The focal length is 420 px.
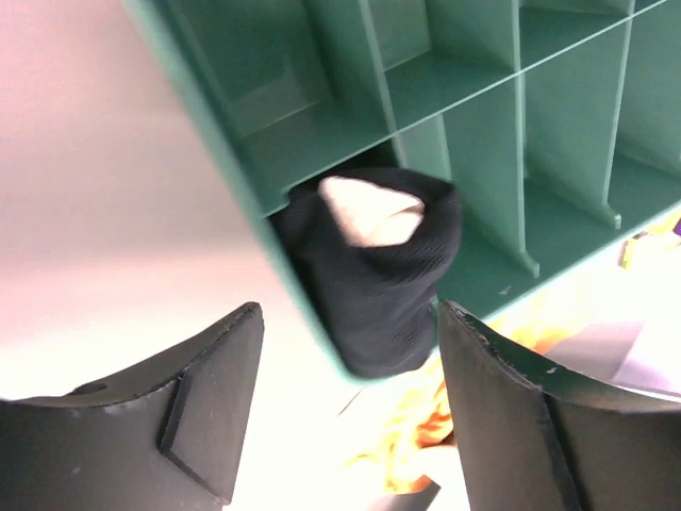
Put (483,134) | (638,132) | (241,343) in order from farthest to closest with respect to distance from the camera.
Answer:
1. (638,132)
2. (483,134)
3. (241,343)

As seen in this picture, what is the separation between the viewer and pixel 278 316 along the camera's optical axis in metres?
0.280

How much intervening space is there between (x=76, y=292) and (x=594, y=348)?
1.748ft

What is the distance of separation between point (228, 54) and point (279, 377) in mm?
221

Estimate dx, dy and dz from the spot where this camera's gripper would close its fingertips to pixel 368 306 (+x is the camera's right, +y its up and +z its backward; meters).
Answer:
(0.008, -0.001, -0.016)

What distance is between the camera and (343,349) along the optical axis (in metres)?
0.188

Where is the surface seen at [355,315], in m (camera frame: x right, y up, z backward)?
(0.004, -0.024, -0.170)

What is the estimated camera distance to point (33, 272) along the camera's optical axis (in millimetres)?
202

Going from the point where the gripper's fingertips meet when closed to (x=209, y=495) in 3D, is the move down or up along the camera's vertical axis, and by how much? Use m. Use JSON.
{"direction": "down", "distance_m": 0.034}

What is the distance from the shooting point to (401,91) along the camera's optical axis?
188 mm

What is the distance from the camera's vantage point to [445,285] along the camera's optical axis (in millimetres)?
238

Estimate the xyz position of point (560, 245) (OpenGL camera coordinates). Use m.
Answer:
(0.123, 0.006, -0.238)

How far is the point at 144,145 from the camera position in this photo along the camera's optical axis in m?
0.193

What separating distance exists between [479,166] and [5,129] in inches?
8.77

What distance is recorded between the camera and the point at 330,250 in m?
0.158

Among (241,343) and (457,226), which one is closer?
(241,343)

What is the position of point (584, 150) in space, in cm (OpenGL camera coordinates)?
(13.4, 5.9, -23.0)

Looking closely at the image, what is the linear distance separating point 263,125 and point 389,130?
74 mm

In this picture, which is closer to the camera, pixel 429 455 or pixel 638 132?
pixel 638 132

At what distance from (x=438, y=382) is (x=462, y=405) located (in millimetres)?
298

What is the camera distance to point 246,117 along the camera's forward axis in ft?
0.658

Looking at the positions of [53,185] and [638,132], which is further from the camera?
[638,132]

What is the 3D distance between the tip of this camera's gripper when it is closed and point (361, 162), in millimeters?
68

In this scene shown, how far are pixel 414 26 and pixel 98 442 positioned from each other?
21.8 centimetres

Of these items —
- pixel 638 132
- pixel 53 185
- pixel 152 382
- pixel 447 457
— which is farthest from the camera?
pixel 447 457

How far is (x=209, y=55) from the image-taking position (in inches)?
7.13

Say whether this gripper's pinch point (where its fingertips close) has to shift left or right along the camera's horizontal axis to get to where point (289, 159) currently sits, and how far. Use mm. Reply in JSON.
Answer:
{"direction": "left", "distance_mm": 24}
